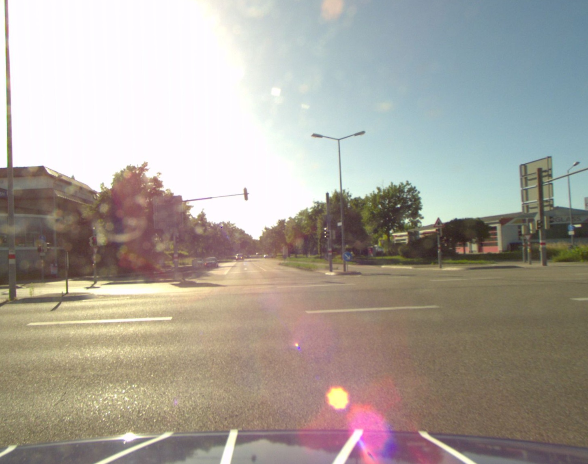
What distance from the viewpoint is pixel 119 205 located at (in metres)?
37.6

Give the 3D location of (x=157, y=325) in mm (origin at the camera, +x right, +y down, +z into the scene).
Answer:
(-2931, 1987, 7401)

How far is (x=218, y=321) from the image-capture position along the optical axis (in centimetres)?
779

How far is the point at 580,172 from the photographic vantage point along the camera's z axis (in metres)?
24.0

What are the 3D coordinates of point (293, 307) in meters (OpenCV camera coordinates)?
(-0.08, 2.00, 9.80)

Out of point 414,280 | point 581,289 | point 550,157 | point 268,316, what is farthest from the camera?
point 550,157

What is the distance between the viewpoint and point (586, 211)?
176 feet

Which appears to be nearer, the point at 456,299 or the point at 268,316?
the point at 268,316

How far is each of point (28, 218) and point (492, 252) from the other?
5039cm

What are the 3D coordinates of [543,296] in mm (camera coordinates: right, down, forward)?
(6641, 1777, 11324)

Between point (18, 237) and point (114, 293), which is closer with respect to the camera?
point (114, 293)

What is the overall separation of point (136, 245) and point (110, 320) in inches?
1302

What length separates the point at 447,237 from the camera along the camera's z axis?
165 ft

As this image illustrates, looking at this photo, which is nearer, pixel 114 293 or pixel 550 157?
pixel 114 293

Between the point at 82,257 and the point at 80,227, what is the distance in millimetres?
3697

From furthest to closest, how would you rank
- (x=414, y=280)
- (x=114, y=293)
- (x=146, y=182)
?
(x=146, y=182), (x=414, y=280), (x=114, y=293)

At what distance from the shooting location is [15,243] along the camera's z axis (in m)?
31.7

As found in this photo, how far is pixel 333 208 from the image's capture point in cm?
5085

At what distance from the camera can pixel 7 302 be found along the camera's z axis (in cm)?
1133

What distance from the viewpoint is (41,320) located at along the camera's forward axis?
25.9 ft

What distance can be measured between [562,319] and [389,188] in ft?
160

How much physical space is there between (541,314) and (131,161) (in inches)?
1615

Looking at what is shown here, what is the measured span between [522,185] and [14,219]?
140 feet
